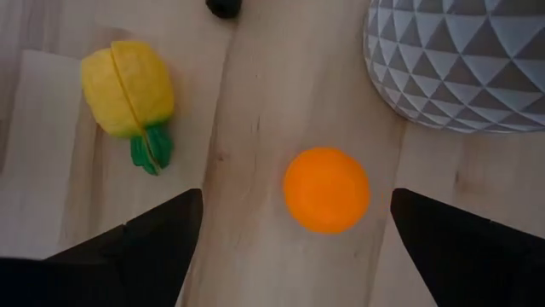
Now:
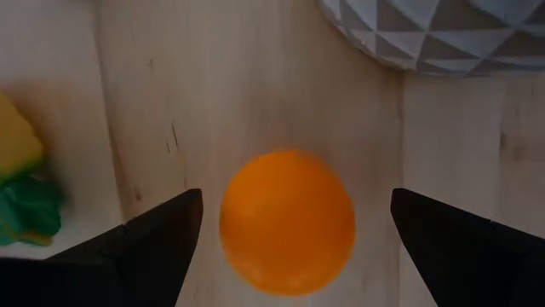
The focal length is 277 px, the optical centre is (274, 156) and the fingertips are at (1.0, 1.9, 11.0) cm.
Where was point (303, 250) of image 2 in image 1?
[340, 202]
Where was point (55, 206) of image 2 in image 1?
[169, 150]
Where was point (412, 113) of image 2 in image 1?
[407, 146]
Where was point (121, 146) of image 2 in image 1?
[219, 123]
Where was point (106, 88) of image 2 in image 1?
[223, 83]
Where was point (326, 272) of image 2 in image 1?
[350, 219]
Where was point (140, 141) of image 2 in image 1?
[234, 122]
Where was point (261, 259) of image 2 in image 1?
[313, 202]
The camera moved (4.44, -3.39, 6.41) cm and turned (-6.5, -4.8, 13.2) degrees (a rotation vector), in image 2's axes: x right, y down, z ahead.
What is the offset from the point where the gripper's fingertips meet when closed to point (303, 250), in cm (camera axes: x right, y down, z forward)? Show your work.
Same point in image 1: (340, 202)
Lens distortion: small
Without the rotation = (340, 202) rotated by (6.5, 4.8, -13.2) degrees = (370, 152)
Disparity in y = 152 - 250 = -98 px
Pixels from centre = 152 - 156 = -4 px
Depth = (focal length × move down - pixels from centre × move ahead) / disparity = (277 × (-3.39) - (-4) × 6.41) / (-98) = (-939.03 - (-25.64)) / (-98) = -913.39 / (-98) = 9.3 cm
Right of the camera = (x - centre x) × depth / focal length = (303 - 274) × 9.3 / 277 = 1.0 cm
Down from the camera = (y - centre y) × depth / focal length = (250 - 156) × 9.3 / 277 = 3.2 cm
Offset = (right, down, depth) - fingertips = (1.0, 3.2, 9.3) - (1.0, 1.9, 11.0) = (0.0, 1.3, -1.7) cm
Between the fingers? yes
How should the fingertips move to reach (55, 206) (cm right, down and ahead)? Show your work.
Same point in image 1: (169, 150)
Lens distortion: small
Without the rotation = (169, 150) rotated by (6.5, 4.8, -13.2) degrees = (192, 140)
Disparity in x = 192 - 55 = 137 px
Pixels from centre = 192 - 274 = -82 px
Depth = (focal length × move right - pixels from centre × move ahead) / disparity = (277 × 4.44 - (-82) × 6.41) / 137 = (1229.88 - (-525.62)) / 137 = 1755.5 / 137 = 12.8 cm
Right of the camera ≈ -10.3 cm
Down from the camera ≈ 2.4 cm
Offset = (right, down, depth) - fingertips = (-10.3, 2.4, 12.8) - (1.0, 1.9, 11.0) = (-11.3, 0.5, 1.8) cm
Between the fingers? no
